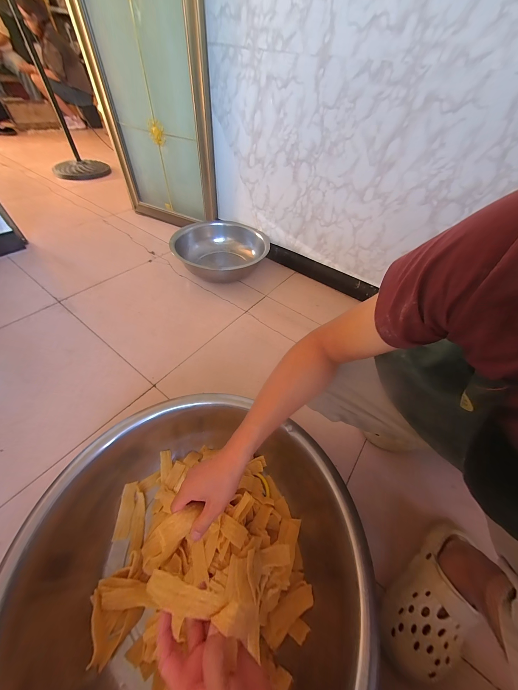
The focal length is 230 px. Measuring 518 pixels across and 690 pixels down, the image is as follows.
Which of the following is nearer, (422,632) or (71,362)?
(422,632)

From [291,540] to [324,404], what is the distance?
0.962 ft

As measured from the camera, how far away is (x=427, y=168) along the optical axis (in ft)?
2.229

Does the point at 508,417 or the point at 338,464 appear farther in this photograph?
the point at 338,464

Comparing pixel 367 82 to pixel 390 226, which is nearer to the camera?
pixel 367 82

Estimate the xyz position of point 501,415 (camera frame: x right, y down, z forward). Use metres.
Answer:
(0.252, 0.074, 0.240)

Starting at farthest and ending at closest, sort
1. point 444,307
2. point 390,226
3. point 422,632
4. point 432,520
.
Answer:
point 390,226 → point 432,520 → point 422,632 → point 444,307

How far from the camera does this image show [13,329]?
816mm

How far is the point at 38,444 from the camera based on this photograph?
23.14 inches

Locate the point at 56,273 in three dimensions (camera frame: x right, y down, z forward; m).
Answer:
(-0.895, -0.317, 1.019)

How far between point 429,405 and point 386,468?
13.63 inches

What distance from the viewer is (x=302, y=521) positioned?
0.519m

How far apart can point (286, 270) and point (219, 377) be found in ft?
2.224

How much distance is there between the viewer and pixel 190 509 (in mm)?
346

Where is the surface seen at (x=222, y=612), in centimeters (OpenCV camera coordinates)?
(-4.3, 31.6, 27.2)

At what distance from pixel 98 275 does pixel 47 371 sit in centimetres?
50.2

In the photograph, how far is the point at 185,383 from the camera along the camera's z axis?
73.1cm

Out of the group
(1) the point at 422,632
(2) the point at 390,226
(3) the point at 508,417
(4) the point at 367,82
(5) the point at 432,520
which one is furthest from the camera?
(2) the point at 390,226

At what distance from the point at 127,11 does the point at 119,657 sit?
186.6cm

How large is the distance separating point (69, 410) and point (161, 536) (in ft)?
1.698

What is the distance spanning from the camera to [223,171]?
3.533ft

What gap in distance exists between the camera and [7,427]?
61.3 cm

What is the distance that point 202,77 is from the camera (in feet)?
2.950
